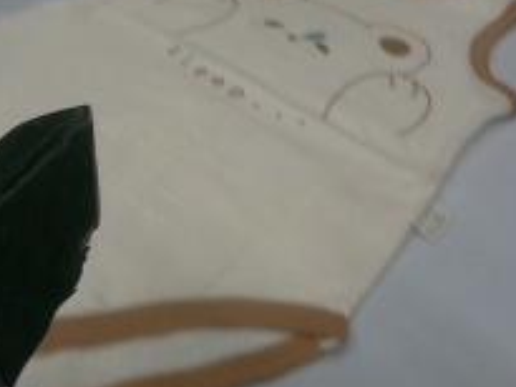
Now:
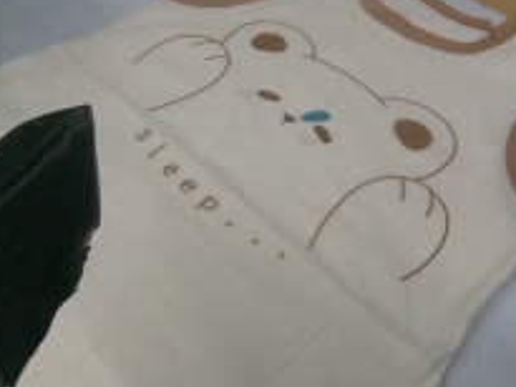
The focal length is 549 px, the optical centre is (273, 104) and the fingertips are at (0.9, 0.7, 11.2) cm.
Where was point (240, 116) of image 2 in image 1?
[252, 37]
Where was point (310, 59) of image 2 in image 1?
[304, 0]
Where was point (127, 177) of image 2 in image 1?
[165, 79]
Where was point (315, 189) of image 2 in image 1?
[322, 82]
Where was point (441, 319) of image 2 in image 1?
[433, 155]
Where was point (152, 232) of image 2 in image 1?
[193, 111]
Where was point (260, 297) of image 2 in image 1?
[289, 148]
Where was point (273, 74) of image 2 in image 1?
[275, 10]
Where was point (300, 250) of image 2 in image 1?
[316, 119]
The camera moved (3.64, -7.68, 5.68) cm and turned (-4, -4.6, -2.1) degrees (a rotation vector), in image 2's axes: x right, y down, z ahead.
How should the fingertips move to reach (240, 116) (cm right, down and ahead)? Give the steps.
In image 1: (252, 37)
Lens distortion: small
Corrected for the turn = (252, 37) rotated by (4, 4.6, 2.1) degrees = (299, -2)
Disparity in y = -2 - 116 = -118 px
Pixels from centre = -2 - 104 = -106 px
Depth = (focal length * move down - pixels from centre * move ahead) / disparity = (549 * (-7.68) - (-106) * 5.68) / (-118) = (-4216.32 - (-602.08)) / (-118) = -3614.24 / (-118) = 30.6 cm
Right of the camera = (x - centre x) * depth / focal length = (240 - 273) * 30.6 / 549 = -1.8 cm
Down from the camera = (y - centre y) * depth / focal length = (116 - 104) * 30.6 / 549 = 0.7 cm
From the fingertips = (right, down, depth) - fingertips = (-1.8, 0.7, 30.6) - (0.9, 0.7, 11.2) = (-2.7, 0.0, 19.4) cm
If I closed now, would that point be between the fingertips? no
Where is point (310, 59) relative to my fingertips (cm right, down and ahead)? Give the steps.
In image 1: (304, 0)
Lens distortion: small
Corrected for the turn = (304, 0) rotated by (4, 4.6, 2.1) degrees = (354, -39)
Disparity in y = -39 - 59 = -98 px
Pixels from centre = -39 - 104 = -143 px
Depth = (focal length * move down - pixels from centre * move ahead) / disparity = (549 * (-7.68) - (-143) * 5.68) / (-98) = (-4216.32 - (-812.24)) / (-98) = -3404.08 / (-98) = 34.7 cm
Right of the camera = (x - centre x) * depth / focal length = (310 - 273) * 34.7 / 549 = 2.3 cm
Down from the camera = (y - centre y) * depth / focal length = (59 - 104) * 34.7 / 549 = -2.8 cm
From the fingertips = (right, down, depth) - fingertips = (2.3, -2.8, 34.7) - (0.9, 0.7, 11.2) = (1.4, -3.5, 23.5) cm
If I closed now, would that point be between the fingertips? no
